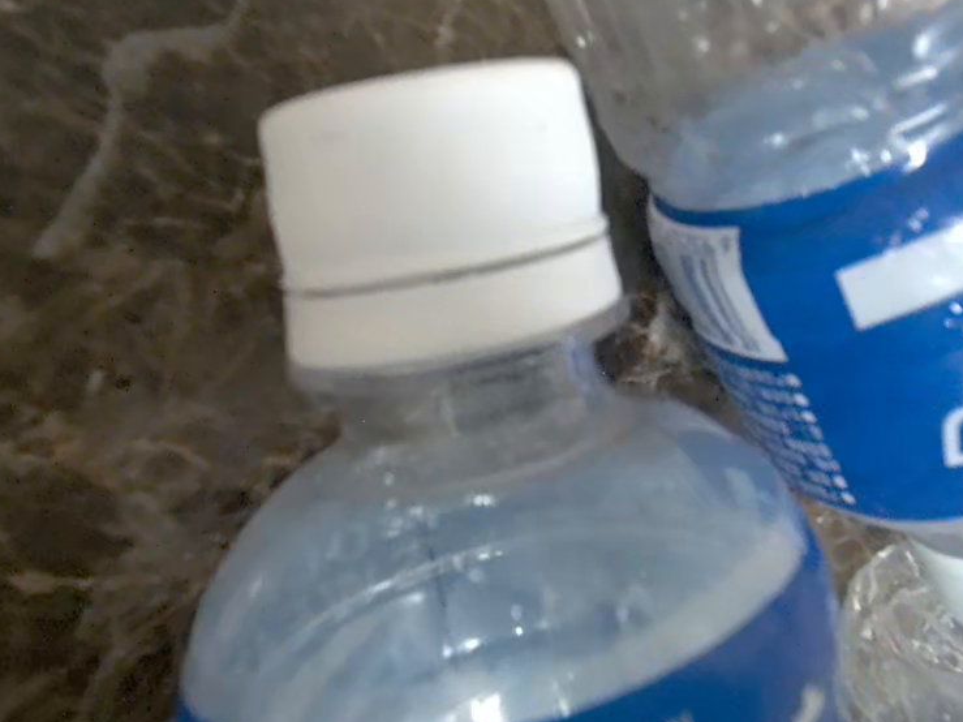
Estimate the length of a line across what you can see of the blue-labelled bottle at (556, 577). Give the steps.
Real size ≈ 5.4 cm
Opposite edges: (198, 612), (820, 552)
Apparent size = √((820 − 198)² + (612 − 552)²) = 625 px
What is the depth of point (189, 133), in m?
0.100
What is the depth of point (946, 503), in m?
0.110
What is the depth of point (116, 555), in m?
0.097
